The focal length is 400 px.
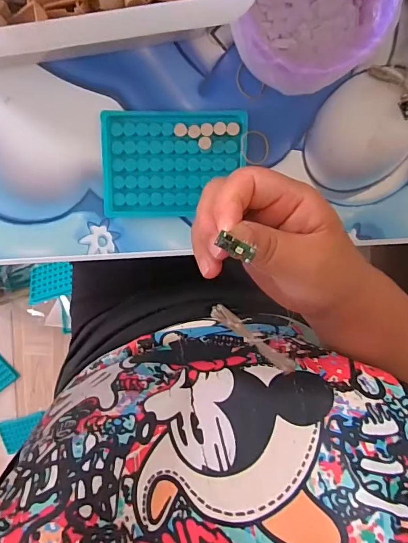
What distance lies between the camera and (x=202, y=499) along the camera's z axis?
0.763ft

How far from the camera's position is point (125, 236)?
38.5 cm

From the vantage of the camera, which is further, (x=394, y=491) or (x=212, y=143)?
(x=212, y=143)

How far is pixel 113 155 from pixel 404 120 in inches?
10.63

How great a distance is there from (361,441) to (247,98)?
28.9 centimetres

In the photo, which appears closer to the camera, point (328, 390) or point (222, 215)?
point (222, 215)

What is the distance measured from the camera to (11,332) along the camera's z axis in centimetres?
95.3

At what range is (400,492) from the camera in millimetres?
214

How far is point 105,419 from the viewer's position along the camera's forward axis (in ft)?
0.803

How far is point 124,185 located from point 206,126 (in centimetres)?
9.3

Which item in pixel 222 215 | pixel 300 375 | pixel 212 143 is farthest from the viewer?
pixel 212 143

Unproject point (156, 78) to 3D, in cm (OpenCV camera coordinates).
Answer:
(-4.3, -17.5, 35.6)

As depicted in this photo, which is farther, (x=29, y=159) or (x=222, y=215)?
(x=29, y=159)

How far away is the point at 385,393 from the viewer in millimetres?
253

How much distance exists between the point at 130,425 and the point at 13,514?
7.1 cm

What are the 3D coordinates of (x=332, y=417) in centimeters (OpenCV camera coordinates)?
(7.7, 8.8, 24.6)

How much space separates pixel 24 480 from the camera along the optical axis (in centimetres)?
21.9

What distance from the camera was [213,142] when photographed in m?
0.368

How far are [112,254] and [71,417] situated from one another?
17.6 cm

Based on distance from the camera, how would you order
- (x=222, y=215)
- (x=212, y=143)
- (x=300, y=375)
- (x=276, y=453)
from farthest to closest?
(x=212, y=143), (x=300, y=375), (x=276, y=453), (x=222, y=215)

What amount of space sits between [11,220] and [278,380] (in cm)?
28.7

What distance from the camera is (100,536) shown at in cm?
20.1

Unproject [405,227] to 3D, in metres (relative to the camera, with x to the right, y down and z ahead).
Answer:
(0.195, -0.043, 0.394)
